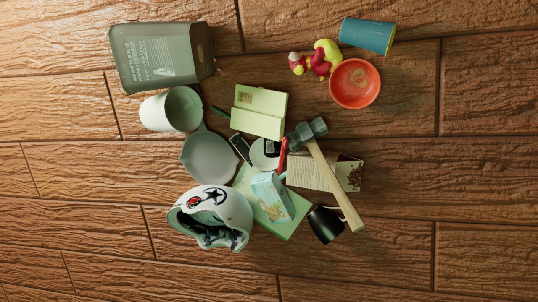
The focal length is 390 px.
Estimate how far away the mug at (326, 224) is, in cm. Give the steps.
Edge pixels: (315, 207), (338, 236)
Real size: about 10.9 cm
Apparent size = sqrt((338 - 315)^2 + (236 - 207)^2) = 37 px
Depth = focal length * real size / apparent size = 390 * 10.9 / 37 = 114.9 cm
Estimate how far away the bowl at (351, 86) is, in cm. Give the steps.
Edge pixels: (328, 83), (381, 83)
Real size: about 13.5 cm
Apparent size = 381 - 328 = 53 px
Depth = focal length * real size / apparent size = 390 * 13.5 / 53 = 99.3 cm
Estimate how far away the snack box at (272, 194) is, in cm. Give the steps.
Edge pixels: (260, 173), (285, 223)
Real size: about 17.0 cm
Apparent size = sqrt((285 - 260)^2 + (223 - 173)^2) = 56 px
Depth = focal length * real size / apparent size = 390 * 17.0 / 56 = 118.4 cm
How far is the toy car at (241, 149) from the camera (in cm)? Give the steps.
Edge pixels: (230, 137), (253, 166)
Real size: about 11.2 cm
Apparent size = sqrt((253 - 230)^2 + (166 - 137)^2) = 37 px
Depth = focal length * real size / apparent size = 390 * 11.2 / 37 = 118.1 cm
